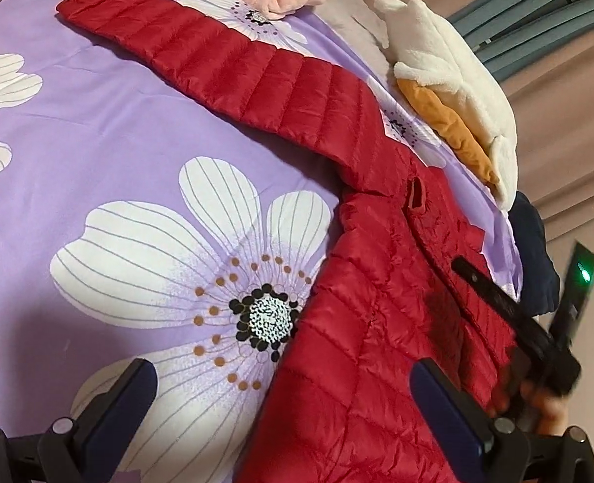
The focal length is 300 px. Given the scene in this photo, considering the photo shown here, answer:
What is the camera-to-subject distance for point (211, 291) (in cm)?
17.1

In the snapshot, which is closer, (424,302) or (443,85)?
(424,302)

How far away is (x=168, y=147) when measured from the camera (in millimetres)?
187

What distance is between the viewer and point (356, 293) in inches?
8.85

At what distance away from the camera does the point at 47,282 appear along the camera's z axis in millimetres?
106

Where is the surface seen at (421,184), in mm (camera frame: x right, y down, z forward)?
(160, -76, 362)

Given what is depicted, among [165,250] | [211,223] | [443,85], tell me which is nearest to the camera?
[165,250]

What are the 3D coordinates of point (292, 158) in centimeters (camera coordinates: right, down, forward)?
(-0.4, -7.6, 27.0)

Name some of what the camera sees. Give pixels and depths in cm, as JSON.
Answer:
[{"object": "navy garment", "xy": [533, 258], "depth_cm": 60.7}]

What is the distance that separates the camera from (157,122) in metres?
0.187

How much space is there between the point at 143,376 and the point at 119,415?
0.064 ft

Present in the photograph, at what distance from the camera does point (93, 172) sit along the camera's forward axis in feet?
0.462

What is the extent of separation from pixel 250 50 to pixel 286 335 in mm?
273

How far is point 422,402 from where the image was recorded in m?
0.090

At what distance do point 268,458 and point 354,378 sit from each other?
0.085 m

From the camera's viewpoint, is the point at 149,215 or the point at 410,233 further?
the point at 410,233

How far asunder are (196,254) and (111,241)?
0.052 m

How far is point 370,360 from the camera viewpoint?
0.211 m
